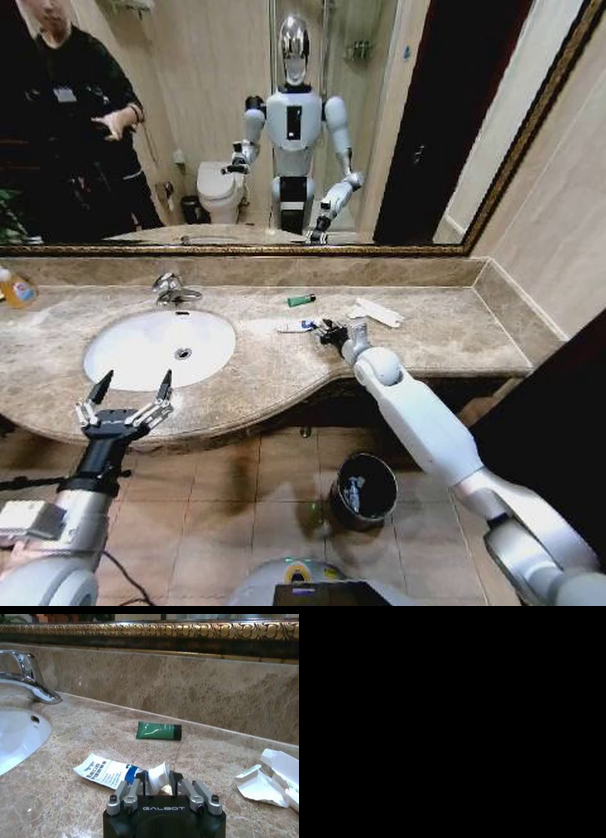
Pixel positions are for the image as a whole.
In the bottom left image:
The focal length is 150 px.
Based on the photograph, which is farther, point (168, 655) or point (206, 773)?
point (168, 655)

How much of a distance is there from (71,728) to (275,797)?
1.367 ft

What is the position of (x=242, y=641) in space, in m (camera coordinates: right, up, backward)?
(0.184, 0.131, -0.299)

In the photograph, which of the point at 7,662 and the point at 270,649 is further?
the point at 7,662

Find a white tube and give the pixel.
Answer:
[110, 772]

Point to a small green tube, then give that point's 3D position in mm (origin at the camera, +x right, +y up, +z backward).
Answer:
(158,731), at (19, -3, -336)

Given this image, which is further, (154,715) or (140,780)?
(154,715)

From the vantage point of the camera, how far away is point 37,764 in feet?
0.913

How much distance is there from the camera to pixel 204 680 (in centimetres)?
35.7

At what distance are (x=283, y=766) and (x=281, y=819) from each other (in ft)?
0.209

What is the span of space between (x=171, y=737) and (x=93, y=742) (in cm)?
17.0

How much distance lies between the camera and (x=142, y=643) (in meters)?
0.391

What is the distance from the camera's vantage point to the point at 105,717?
0.420m

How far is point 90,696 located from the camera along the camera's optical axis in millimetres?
518

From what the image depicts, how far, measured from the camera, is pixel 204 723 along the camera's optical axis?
1.262 ft

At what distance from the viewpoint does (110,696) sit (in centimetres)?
48.6

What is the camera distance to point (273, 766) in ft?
0.781

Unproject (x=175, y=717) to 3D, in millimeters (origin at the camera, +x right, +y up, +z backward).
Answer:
(69, 24, -413)

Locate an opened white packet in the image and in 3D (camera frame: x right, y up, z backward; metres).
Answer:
(273,780), at (0.193, -0.059, -0.235)

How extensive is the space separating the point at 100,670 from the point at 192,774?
36.9 centimetres
